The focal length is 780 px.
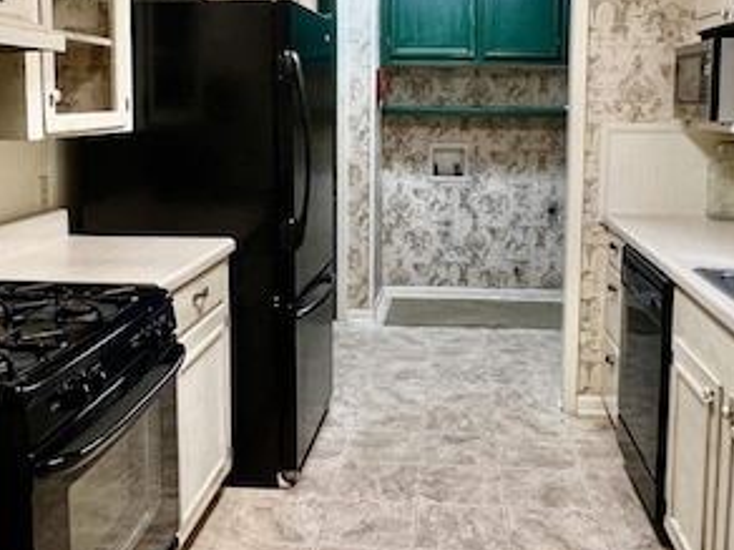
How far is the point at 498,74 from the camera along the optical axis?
5.25 metres

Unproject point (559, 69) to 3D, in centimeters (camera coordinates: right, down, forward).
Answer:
(129, -138, 507)

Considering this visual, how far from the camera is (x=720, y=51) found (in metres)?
2.66

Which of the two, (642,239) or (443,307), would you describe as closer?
(642,239)

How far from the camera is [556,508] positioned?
9.25 ft

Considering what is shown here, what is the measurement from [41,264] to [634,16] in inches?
101

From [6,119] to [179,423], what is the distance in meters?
0.98

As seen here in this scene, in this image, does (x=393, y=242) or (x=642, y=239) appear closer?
(x=642, y=239)

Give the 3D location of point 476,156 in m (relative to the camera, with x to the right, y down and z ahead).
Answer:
(0.77, -0.84, 5.42)

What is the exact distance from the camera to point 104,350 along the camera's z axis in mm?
1661

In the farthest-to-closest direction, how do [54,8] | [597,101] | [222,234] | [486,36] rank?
[486,36], [597,101], [222,234], [54,8]

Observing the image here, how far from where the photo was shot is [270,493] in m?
2.93

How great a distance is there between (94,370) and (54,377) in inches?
5.7

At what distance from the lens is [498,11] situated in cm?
483

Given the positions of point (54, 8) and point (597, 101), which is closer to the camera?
point (54, 8)

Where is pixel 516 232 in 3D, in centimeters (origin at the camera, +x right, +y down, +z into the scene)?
(106, -32, 552)

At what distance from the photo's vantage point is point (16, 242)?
7.97 ft

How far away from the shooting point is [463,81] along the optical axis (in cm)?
530

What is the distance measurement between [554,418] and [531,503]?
2.62 feet

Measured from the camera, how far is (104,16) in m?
2.42

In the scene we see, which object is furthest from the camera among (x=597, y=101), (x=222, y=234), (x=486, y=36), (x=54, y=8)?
(x=486, y=36)

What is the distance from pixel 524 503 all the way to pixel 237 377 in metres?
1.10

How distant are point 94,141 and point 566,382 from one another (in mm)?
2287
